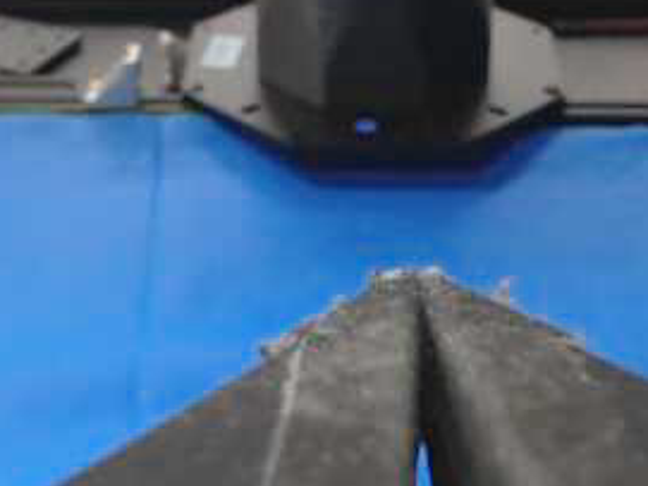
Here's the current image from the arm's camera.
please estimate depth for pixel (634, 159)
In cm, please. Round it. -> 59 centimetres
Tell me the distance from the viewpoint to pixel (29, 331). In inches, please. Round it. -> 20 inches
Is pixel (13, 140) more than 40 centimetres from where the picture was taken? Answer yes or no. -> yes
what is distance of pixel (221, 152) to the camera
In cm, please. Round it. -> 59 centimetres
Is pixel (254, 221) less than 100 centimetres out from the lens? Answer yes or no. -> yes
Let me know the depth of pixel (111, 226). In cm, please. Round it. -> 55 centimetres
